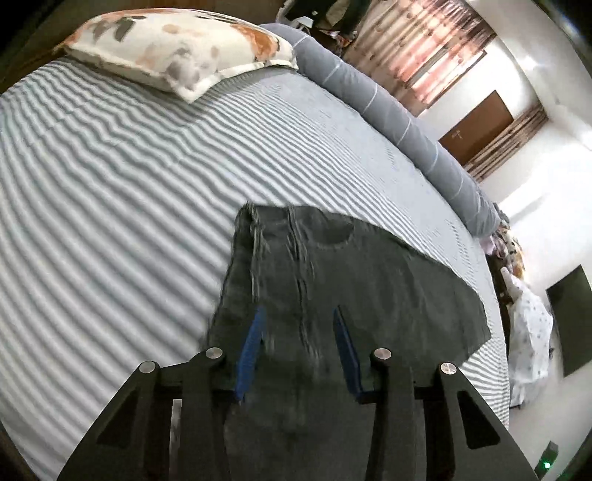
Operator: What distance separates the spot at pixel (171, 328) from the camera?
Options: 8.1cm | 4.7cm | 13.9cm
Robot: 13.9cm
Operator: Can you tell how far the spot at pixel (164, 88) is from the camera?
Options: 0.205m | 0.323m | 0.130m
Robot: 0.205m
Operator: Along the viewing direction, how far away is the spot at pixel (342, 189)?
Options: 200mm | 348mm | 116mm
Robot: 348mm
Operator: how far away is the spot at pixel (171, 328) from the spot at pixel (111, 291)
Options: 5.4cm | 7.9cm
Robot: 5.4cm
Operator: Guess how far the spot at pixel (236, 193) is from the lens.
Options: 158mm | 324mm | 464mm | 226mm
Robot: 226mm
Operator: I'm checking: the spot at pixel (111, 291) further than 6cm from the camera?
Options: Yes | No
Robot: Yes
